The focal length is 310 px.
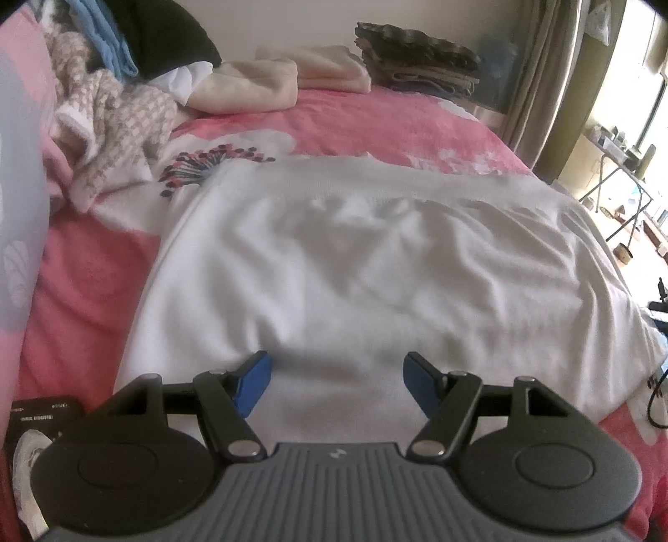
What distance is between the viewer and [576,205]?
31.6 cm

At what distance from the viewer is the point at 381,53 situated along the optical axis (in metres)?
0.49

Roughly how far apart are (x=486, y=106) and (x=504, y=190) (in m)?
1.39

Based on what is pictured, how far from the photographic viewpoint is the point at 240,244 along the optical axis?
213mm

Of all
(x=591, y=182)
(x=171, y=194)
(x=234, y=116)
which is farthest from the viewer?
(x=591, y=182)

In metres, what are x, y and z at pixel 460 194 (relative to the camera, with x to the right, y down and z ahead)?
(0.129, -0.096, 0.295)

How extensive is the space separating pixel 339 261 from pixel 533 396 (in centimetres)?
15.7

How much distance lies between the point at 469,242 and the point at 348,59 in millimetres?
497

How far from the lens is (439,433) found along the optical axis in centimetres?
6.5

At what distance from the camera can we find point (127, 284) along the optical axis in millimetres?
185

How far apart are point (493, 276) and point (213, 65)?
0.44 meters

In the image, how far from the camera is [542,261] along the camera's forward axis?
0.24 meters

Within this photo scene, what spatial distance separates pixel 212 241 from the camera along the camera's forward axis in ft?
0.69

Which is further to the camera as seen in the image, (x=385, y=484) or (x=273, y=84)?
(x=273, y=84)

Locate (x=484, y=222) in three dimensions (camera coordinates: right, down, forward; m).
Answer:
(0.137, -0.061, 0.260)

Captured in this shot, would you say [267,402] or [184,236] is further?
[184,236]

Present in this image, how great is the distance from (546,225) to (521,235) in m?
0.05

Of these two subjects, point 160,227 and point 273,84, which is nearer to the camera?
point 160,227

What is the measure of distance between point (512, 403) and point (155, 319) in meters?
0.17

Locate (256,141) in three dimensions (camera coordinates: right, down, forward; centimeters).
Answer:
(-9.6, -17.8, 34.1)

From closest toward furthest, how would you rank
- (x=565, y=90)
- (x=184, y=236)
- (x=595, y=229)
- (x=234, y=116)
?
1. (x=184, y=236)
2. (x=595, y=229)
3. (x=234, y=116)
4. (x=565, y=90)

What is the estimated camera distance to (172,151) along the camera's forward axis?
0.30m

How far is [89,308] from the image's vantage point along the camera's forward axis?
0.546 feet
